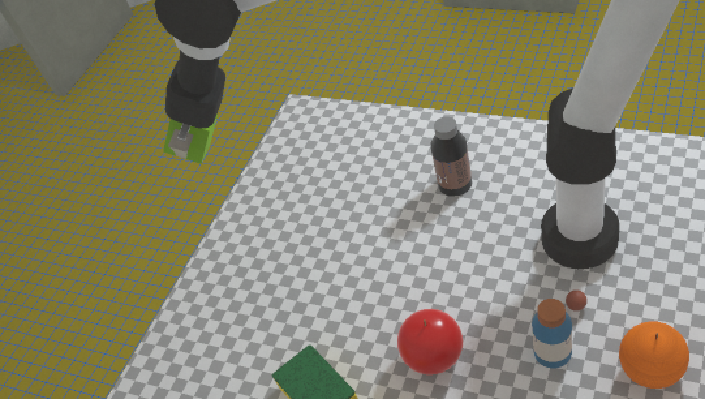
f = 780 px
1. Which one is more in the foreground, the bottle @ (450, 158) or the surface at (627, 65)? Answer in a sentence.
The surface at (627, 65) is nearer.
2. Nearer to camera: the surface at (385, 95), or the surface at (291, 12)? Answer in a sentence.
The closer one is the surface at (385, 95).
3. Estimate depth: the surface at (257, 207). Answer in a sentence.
I'd estimate 115.9 centimetres.
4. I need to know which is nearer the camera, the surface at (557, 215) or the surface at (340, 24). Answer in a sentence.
The surface at (557, 215) is the nearer one.
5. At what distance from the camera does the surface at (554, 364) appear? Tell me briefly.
Estimated at 87.5 centimetres.
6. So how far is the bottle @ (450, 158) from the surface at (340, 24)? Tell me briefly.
Just about 183.3 centimetres.
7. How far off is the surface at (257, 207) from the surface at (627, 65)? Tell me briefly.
About 59.9 centimetres.
